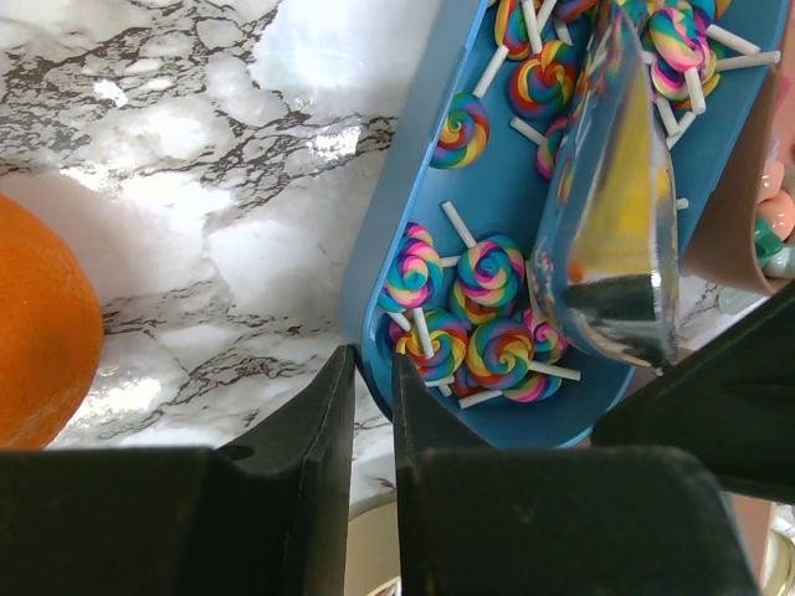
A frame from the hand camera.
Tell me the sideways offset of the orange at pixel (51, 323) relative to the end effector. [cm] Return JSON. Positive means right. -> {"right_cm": -6.9}
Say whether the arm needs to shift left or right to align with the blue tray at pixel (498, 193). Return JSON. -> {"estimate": "right"}
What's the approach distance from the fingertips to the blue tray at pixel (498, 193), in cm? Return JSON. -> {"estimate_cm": 6.0}
